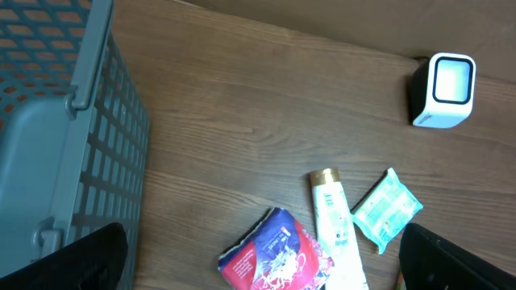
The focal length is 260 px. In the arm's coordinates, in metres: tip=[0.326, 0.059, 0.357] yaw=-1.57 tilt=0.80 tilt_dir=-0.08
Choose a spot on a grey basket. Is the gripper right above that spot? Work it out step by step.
Grey basket: pixel (74, 119)
Going straight down, the gripper lands at: (238, 237)
Offset right in the picture ≈ -0.135 m
Offset up in the picture ≈ 0.084 m
Picture right, in the arm's axes = (cos(yaw), sin(yaw)) = (cos(-1.57), sin(-1.57)) = (0.001, -1.000)
Picture up, in the arm's axes = (-sin(yaw), cos(yaw)) = (1.000, 0.001)
Move = offset right × picture right + offset up × picture up = -0.135 × (0.001, -1.000) + 0.084 × (1.000, 0.001) = (0.084, 0.135) m
Target = tip + move = (0.326, 0.059) + (0.084, 0.135) = (0.410, 0.194) m
Length of the move = √(0.084² + 0.135²) = 0.159 m
Lined up (within 0.02 m)? 0.159 ≥ 0.02, so no
